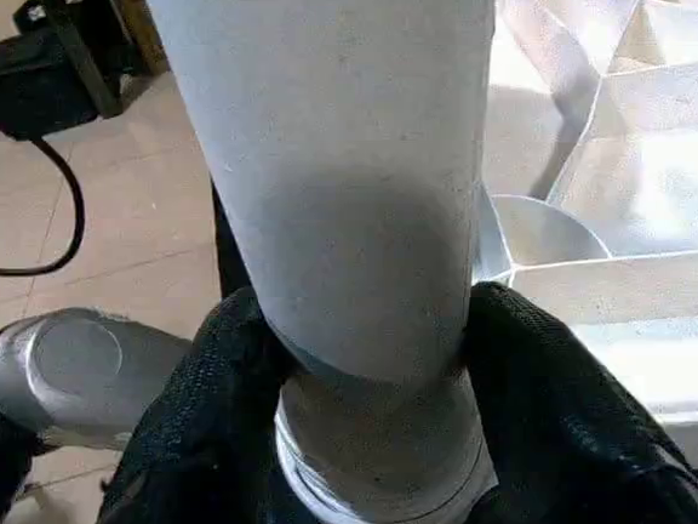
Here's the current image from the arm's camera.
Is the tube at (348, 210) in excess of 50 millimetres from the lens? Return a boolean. True
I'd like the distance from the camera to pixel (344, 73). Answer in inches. That's 2 inches.
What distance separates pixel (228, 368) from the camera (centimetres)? Maybe 8 centimetres.
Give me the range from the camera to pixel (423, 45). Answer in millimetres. About 54 millimetres.
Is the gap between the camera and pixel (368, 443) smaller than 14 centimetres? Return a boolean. True
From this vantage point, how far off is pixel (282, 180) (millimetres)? 63 millimetres.
